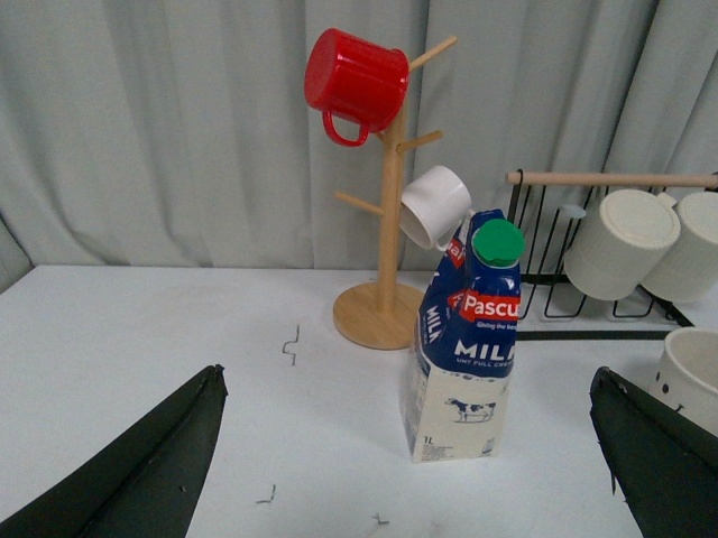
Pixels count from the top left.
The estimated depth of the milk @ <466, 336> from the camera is 11.4 inches.
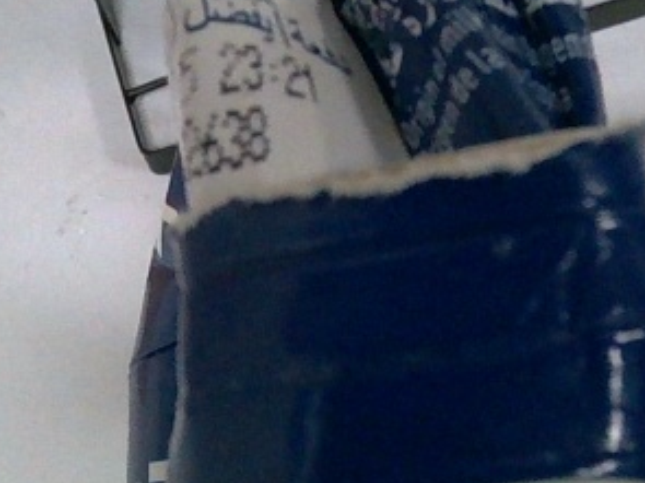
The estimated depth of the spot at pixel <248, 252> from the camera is 1.9 inches.
